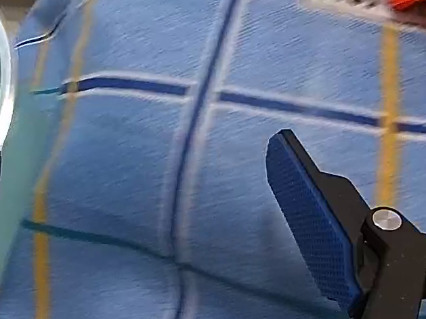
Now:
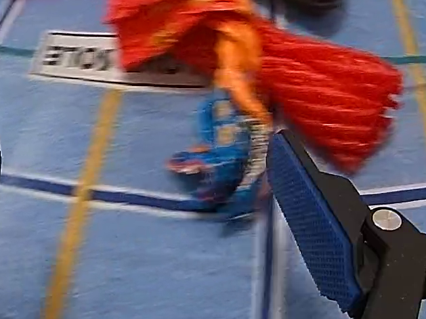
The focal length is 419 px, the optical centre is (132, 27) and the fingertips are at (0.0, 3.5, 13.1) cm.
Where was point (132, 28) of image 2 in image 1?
out of view
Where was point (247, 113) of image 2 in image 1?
out of view
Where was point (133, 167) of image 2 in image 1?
[424, 101]
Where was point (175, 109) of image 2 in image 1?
out of view
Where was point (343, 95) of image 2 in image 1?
out of view
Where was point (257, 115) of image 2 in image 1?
out of view
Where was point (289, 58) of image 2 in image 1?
out of view
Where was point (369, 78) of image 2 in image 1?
out of view
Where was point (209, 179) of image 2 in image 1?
out of view
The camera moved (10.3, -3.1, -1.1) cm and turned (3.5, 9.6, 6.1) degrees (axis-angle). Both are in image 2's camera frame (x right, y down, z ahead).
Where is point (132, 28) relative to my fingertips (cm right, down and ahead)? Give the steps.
In image 1: out of view, so can't triangulate
Depth by eye ≈ 20.1 cm
Right of the camera = (x - centre x) * depth / focal length = (132 - 132) * 20.1 / 419 = 0.0 cm
Down from the camera = (y - centre y) * depth / focal length = (28 - 27) * 20.1 / 419 = 0.0 cm
Offset = (right, down, depth) - fingertips = (0.0, 0.0, 20.1) - (0.0, 3.5, 13.1) = (0.0, -3.5, 7.0) cm
Between the fingers? no
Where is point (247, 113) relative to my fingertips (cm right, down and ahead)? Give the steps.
In image 1: out of view, so can't triangulate
Depth by eye ≈ 15.1 cm
Right of the camera ≈ 4.3 cm
Down from the camera ≈ 3.2 cm
Offset = (right, down, depth) - fingertips = (4.3, 3.2, 15.1) - (0.0, 3.5, 13.1) = (4.3, -0.3, 2.0) cm
Between the fingers? no
